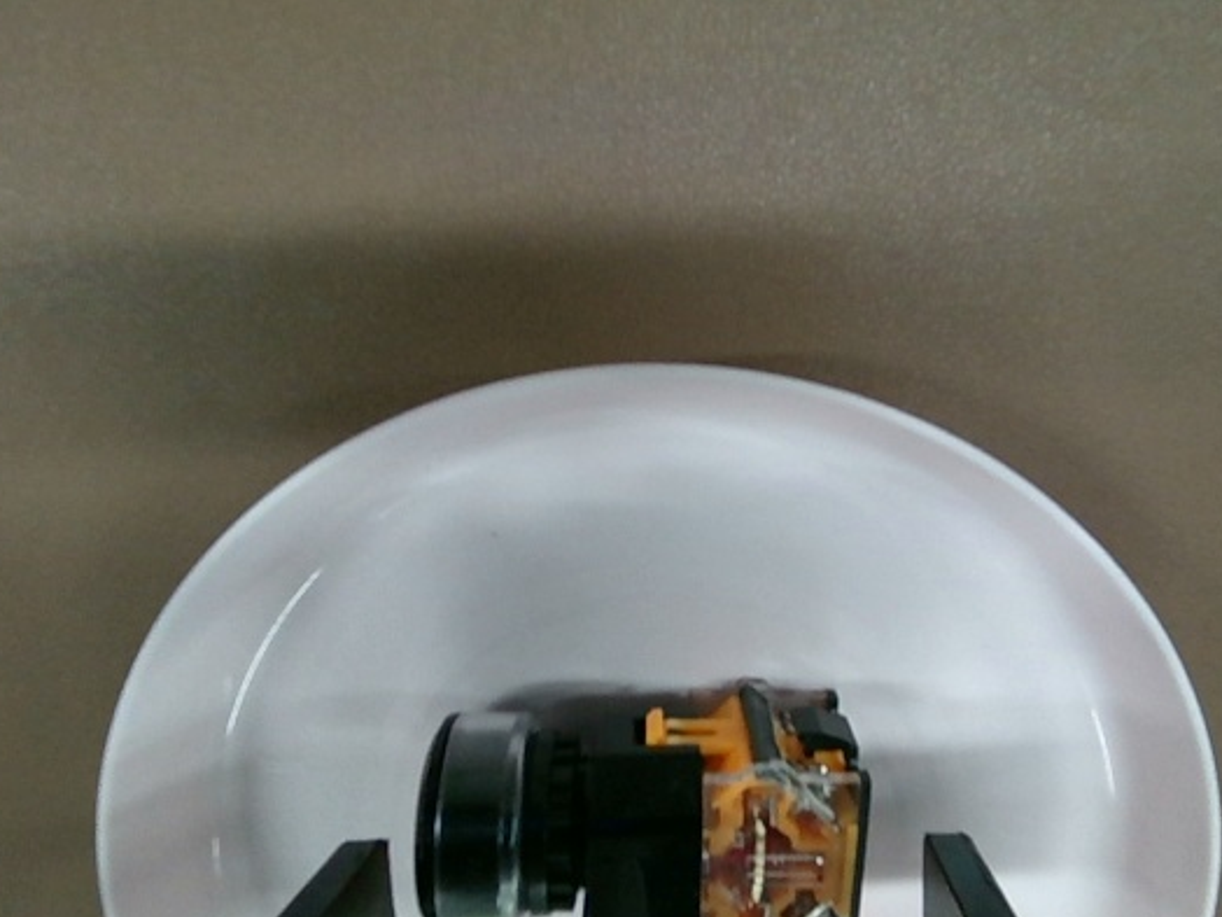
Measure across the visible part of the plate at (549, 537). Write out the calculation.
True size ≈ 17.0 cm
Edge pixels: (115, 723), (1202, 723)
Size in pixels = 1202 - 115 = 1087 px
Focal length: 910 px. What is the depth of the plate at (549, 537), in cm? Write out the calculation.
Depth = focal length × true size / size in pixels = 910 × 17.0 / 1087 = 14.2 cm
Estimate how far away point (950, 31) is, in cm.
12.8
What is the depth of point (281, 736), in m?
0.154
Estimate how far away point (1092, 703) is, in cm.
15.1
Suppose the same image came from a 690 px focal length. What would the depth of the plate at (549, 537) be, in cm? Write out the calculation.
Depth = focal length × true size / size in pixels = 690 × 17.0 / 1087 = 10.8 cm
